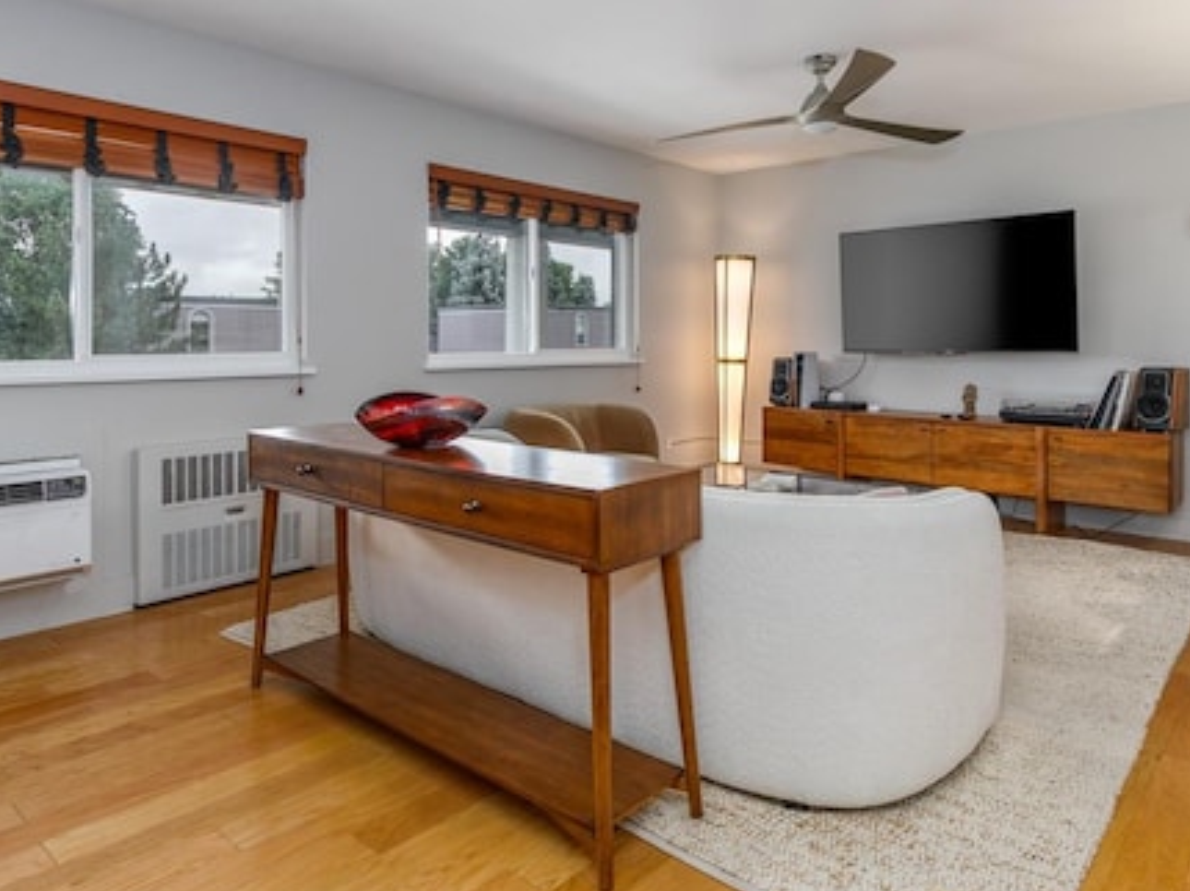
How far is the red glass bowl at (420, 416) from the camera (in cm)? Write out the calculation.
Opposite edges: (354, 414), (480, 421)
True size ~ 32.2 cm
Apparent size = sqrt((480 - 354)**2 + (421 - 414)**2) = 126 px
Focal length ~ 880 px
Distance = focal length * true size / apparent size = 880 * 32.2 / 126 = 224.9 cm
